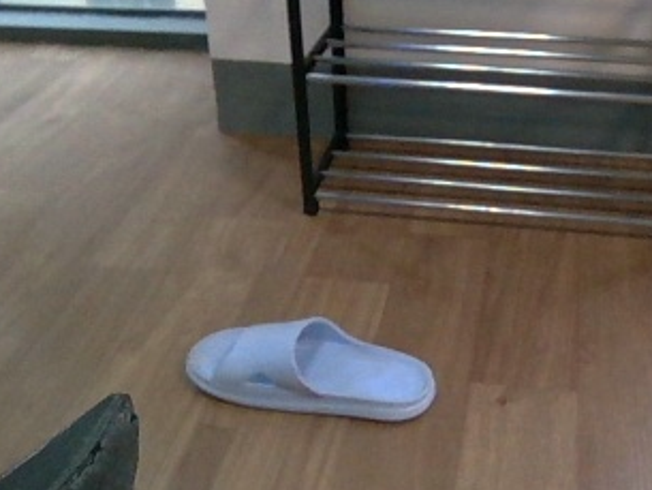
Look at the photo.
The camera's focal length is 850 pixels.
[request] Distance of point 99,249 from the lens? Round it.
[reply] About 43 inches from the camera.
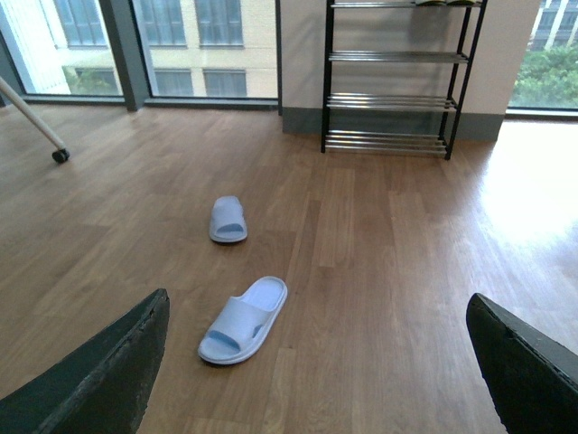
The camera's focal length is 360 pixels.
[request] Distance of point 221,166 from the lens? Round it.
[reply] About 54 inches from the camera.
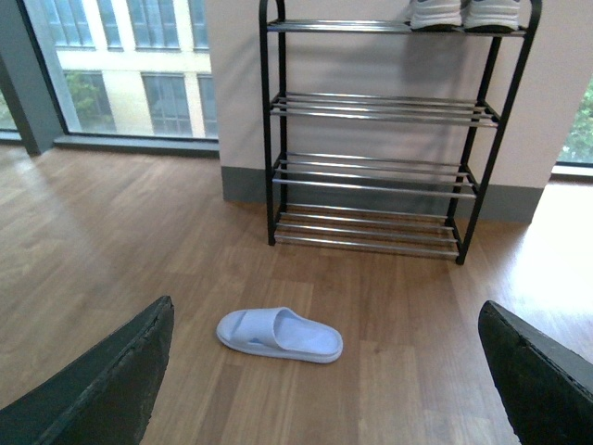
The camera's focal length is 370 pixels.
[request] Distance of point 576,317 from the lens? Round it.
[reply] About 31 inches from the camera.
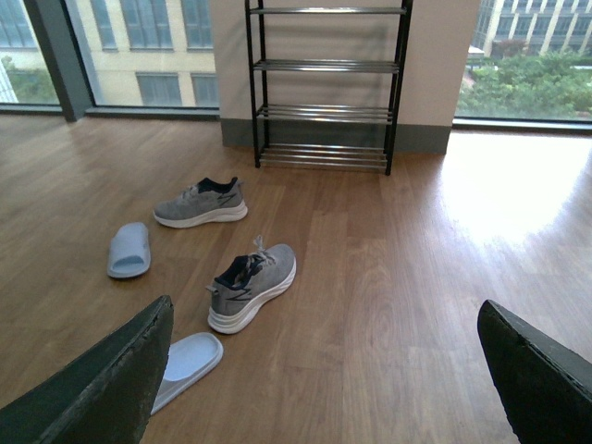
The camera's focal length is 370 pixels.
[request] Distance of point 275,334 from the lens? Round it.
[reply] About 29 inches from the camera.
